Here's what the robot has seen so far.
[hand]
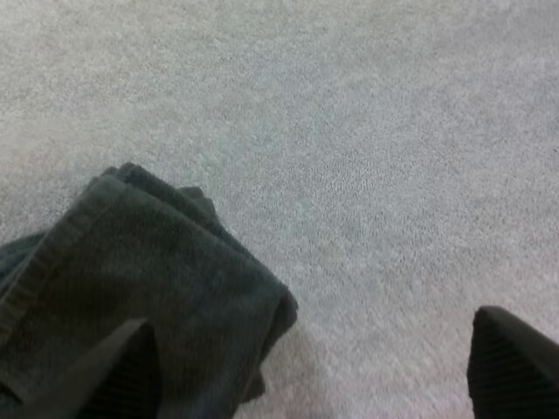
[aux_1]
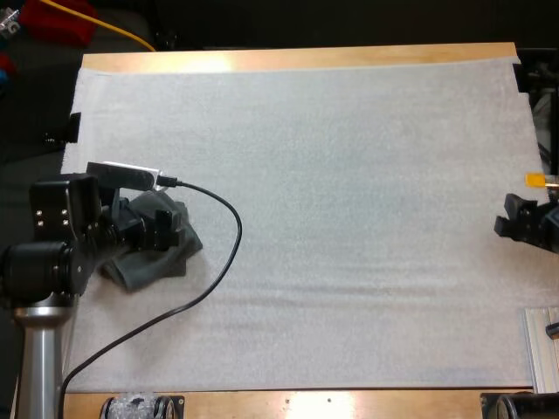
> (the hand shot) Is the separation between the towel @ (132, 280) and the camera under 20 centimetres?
no
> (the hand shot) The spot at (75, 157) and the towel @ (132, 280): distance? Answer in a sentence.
Between the spot at (75, 157) and the towel @ (132, 280), the distance is 13.4 centimetres.
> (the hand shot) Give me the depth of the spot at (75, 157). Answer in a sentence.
The camera sees the spot at (75, 157) at a depth of 38.4 centimetres.
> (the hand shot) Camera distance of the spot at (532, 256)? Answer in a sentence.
The distance from the camera to the spot at (532, 256) comes out to 39.2 centimetres.
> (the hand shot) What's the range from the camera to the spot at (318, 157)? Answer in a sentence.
In camera coordinates, the spot at (318, 157) has a depth of 40.0 centimetres.
